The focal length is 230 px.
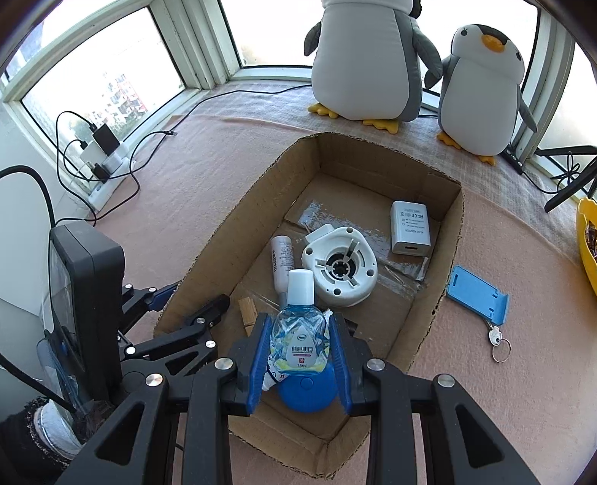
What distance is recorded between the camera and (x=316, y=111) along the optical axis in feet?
1.150

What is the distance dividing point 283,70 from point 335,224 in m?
0.442

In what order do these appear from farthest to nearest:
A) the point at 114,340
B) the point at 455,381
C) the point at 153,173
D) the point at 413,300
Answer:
the point at 153,173
the point at 413,300
the point at 114,340
the point at 455,381

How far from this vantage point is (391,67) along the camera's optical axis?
233 mm

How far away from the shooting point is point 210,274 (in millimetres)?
190

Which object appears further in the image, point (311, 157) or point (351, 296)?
point (311, 157)

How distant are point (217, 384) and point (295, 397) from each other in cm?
11.6

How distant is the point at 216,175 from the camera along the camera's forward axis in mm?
311

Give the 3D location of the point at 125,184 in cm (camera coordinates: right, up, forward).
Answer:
(-33.8, 12.1, 36.1)

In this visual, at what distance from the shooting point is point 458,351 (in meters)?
0.162

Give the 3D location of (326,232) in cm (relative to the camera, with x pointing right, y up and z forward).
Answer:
(2.4, 0.9, 19.6)

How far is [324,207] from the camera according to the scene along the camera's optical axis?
0.810 feet

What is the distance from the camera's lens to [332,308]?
19.3 cm

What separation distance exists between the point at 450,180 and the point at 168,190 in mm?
368

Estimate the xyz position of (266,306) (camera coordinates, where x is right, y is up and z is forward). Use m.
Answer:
(-0.030, -0.058, 0.209)

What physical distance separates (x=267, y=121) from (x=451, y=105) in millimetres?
290

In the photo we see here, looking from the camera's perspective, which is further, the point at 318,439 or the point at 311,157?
the point at 311,157

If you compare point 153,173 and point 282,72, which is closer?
point 153,173

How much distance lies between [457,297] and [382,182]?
14.1 cm

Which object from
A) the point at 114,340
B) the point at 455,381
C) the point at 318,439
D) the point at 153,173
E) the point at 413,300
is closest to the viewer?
the point at 455,381

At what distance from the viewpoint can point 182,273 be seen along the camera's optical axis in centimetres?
24.5

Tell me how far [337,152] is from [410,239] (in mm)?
121

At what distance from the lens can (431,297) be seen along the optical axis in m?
0.149
